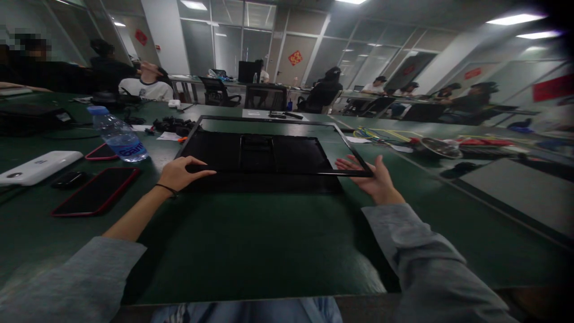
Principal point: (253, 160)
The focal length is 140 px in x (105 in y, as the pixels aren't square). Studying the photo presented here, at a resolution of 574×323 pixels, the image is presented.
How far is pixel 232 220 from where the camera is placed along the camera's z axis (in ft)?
0.95

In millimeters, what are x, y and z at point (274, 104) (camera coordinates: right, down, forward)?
(693, -2404, 4514)

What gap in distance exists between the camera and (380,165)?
0.34 metres

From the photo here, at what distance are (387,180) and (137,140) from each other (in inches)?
26.75

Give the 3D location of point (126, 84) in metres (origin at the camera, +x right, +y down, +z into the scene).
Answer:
(-1.348, -1.064, 1.466)

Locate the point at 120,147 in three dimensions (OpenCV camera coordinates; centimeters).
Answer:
(-39.0, -5.4, 40.6)

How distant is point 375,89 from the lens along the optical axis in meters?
4.11

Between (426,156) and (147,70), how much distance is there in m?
2.35

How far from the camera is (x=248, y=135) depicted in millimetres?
525

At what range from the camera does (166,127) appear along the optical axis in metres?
0.65

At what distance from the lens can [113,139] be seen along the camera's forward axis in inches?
15.50

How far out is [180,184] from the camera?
11.29 inches

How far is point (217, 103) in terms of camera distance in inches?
98.27

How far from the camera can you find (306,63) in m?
5.00
